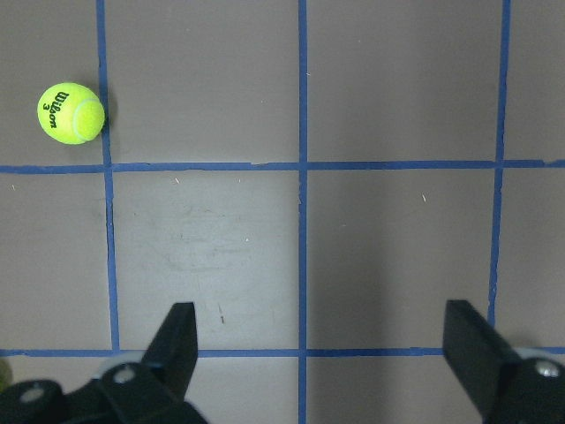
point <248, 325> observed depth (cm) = 52.2
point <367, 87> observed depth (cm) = 49.2
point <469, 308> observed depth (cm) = 13.4
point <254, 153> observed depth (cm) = 50.0
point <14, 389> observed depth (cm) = 9.2
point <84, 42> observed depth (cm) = 48.7
